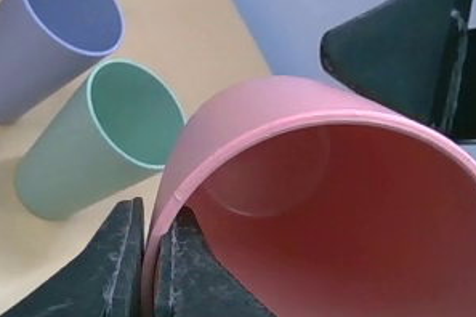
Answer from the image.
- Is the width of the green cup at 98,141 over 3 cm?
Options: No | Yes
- Yes
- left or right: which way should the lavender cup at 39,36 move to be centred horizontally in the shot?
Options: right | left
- right
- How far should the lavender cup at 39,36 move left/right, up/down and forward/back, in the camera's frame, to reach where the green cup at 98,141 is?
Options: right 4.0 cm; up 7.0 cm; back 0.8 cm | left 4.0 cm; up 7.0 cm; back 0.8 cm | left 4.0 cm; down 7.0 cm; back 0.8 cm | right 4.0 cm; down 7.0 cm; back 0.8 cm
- right 4.0 cm; down 7.0 cm; back 0.8 cm
